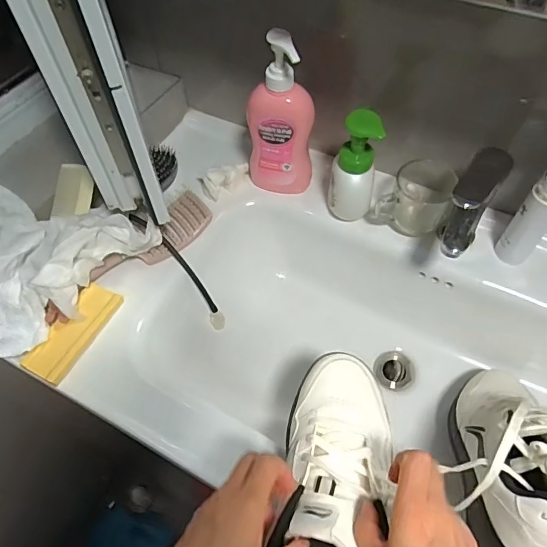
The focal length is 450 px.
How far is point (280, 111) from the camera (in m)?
0.58
